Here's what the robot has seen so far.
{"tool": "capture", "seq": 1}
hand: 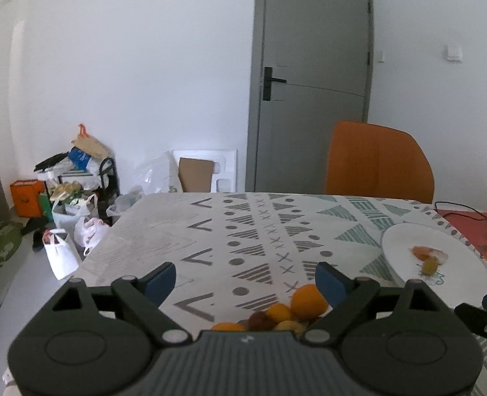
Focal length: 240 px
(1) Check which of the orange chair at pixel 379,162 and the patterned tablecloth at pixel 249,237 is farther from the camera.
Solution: the orange chair
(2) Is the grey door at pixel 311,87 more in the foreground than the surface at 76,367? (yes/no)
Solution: no
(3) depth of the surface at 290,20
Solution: 132 centimeters
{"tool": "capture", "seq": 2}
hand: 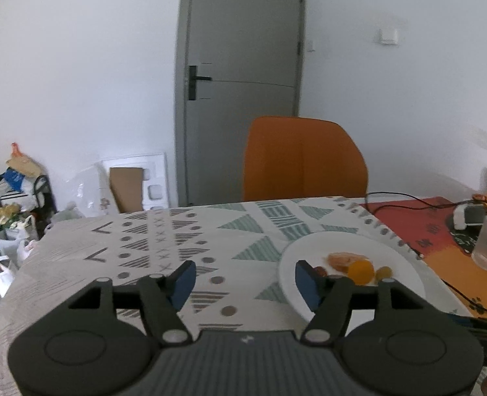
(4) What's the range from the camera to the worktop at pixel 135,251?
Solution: 35 centimeters
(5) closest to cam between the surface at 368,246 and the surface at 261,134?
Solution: the surface at 368,246
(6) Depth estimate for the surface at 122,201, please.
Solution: 155 centimeters
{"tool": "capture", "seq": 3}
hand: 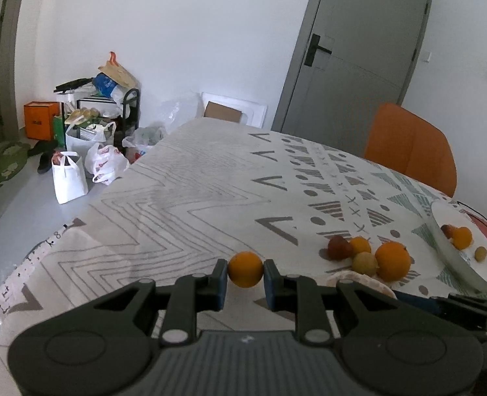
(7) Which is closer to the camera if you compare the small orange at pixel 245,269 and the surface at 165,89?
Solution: the small orange at pixel 245,269
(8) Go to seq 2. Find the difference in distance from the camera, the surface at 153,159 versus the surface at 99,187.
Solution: 20 centimeters
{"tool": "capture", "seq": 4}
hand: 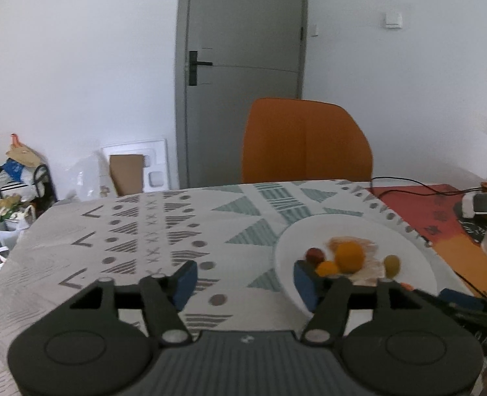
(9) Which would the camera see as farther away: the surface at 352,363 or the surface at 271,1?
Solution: the surface at 271,1
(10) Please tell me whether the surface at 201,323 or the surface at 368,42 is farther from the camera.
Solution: the surface at 368,42
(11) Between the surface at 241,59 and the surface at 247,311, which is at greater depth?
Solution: the surface at 241,59
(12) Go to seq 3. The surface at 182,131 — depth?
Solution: 40 centimeters
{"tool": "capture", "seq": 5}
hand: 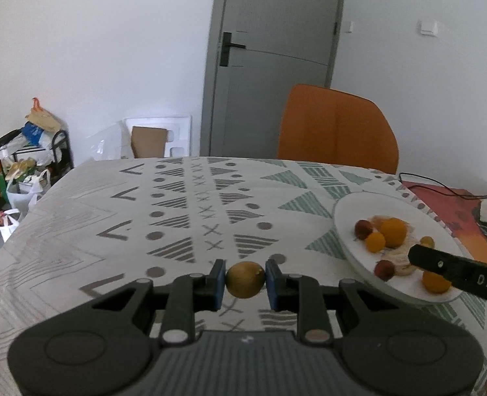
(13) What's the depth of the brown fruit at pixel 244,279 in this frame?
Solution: 13 centimeters
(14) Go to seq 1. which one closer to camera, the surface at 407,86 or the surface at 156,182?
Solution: the surface at 407,86
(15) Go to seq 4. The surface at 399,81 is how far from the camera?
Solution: 81 centimeters
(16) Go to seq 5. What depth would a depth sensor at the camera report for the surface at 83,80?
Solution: 124 centimeters
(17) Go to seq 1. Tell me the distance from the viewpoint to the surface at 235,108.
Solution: 158 centimeters
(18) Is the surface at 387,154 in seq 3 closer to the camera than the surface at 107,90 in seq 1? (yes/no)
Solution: yes
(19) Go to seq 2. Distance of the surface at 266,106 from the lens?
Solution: 165 centimeters
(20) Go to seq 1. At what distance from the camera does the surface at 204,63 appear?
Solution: 144 centimeters
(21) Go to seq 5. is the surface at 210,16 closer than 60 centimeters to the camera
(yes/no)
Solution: no
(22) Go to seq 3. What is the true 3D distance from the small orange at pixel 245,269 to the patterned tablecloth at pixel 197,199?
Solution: 13 centimeters
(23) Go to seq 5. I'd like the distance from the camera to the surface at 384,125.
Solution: 74 centimeters
